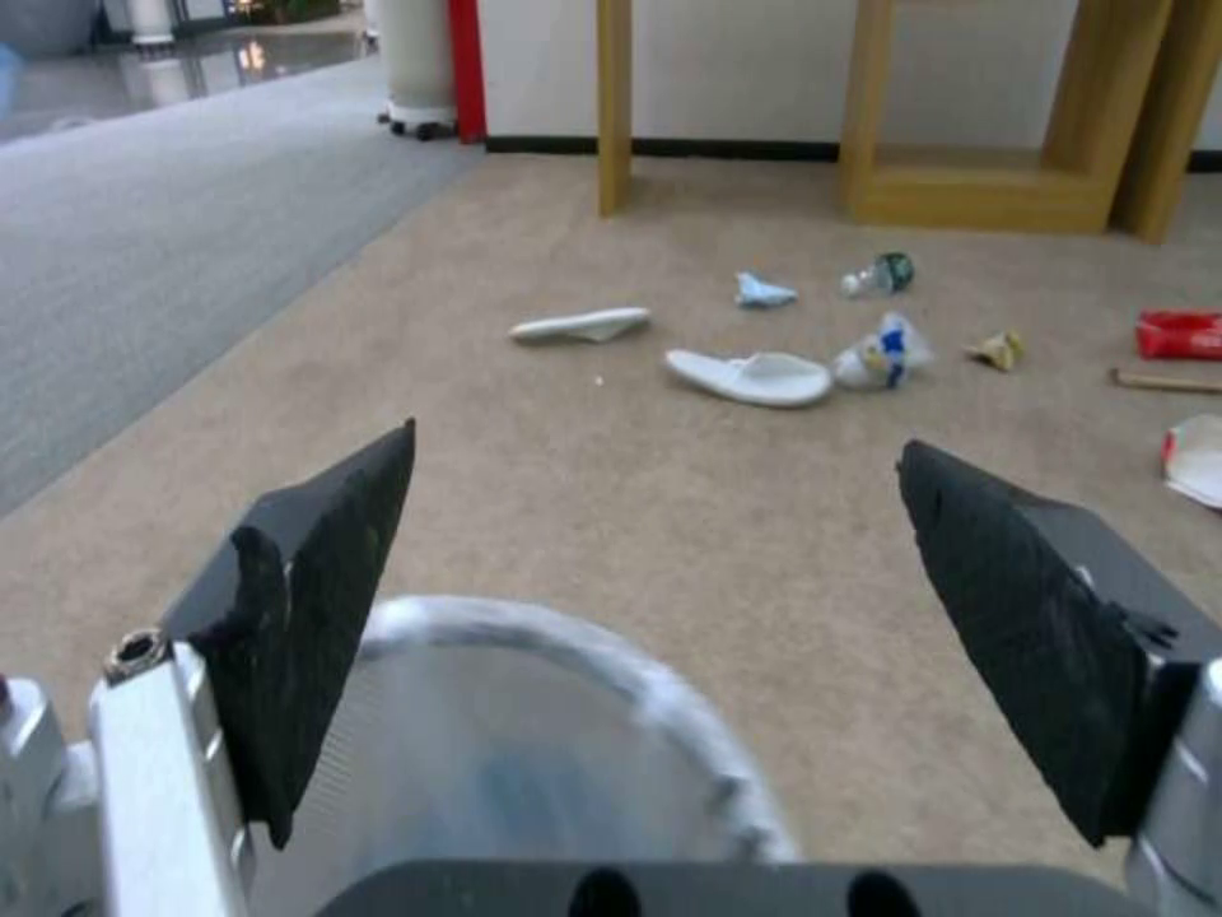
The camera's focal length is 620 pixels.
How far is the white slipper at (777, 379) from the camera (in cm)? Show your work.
True size ≈ 23.0 cm
Edges: (682, 377), (832, 381)
Size in pixels = sqrt((832 - 682)^2 + (381 - 377)^2) = 150 px
Depth = focal length * true size / size in pixels = 620 * 23.0 / 150 = 95.1 cm
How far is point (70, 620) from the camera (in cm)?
65.2
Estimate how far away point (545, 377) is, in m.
1.03
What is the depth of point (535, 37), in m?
2.12
